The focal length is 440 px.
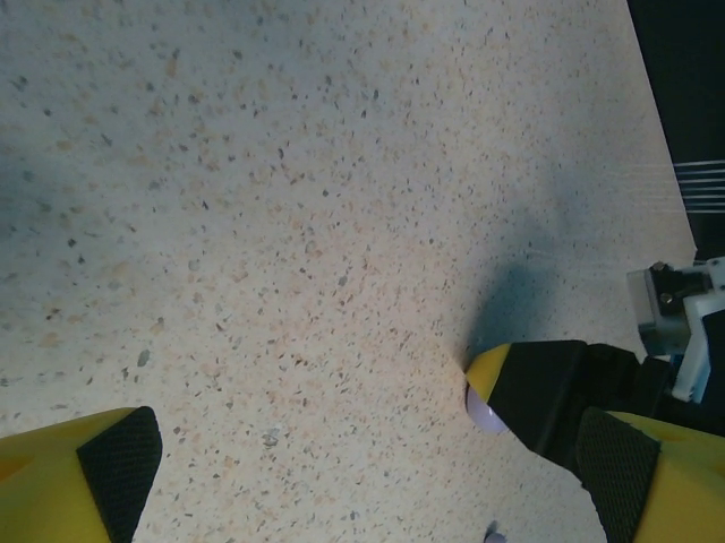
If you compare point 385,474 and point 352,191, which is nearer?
point 352,191

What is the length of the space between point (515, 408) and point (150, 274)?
182 mm

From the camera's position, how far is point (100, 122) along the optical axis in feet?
0.412

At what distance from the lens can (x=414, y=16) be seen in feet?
0.676

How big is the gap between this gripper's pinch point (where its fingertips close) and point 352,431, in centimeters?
12.4

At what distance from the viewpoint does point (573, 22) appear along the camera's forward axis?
318mm

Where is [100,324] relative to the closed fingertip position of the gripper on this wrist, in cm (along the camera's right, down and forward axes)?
(-8.0, -1.8, 3.8)

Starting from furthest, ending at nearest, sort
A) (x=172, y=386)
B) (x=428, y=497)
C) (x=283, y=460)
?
1. (x=428, y=497)
2. (x=283, y=460)
3. (x=172, y=386)

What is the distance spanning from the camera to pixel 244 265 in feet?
0.530

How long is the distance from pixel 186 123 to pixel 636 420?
0.146 m

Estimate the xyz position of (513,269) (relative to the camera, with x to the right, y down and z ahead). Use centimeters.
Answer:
(10.2, -0.1, 29.7)

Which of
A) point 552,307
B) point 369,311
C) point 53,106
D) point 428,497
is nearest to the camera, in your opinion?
point 53,106

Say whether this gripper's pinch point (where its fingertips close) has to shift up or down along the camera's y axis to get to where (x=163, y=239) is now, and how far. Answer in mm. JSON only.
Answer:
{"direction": "up", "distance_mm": 44}

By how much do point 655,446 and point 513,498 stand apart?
12.18 inches

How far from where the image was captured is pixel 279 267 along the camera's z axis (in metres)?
0.172

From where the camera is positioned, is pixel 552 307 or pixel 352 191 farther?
pixel 552 307

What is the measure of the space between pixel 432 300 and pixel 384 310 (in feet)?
0.122

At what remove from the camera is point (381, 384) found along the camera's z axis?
22.0 centimetres

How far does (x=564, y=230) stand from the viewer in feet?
1.135

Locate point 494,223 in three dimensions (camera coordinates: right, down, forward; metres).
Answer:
(0.082, -0.030, 0.275)

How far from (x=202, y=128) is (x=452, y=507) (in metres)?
0.263

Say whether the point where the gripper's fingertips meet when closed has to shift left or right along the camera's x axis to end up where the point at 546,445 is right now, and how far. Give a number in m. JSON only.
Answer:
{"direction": "right", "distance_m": 0.086}

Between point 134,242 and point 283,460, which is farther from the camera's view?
point 283,460

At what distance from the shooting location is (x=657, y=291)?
9.19 inches

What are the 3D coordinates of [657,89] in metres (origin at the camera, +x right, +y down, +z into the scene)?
(0.307, -0.188, 0.454)

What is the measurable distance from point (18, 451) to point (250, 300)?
0.095m

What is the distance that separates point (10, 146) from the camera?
113mm
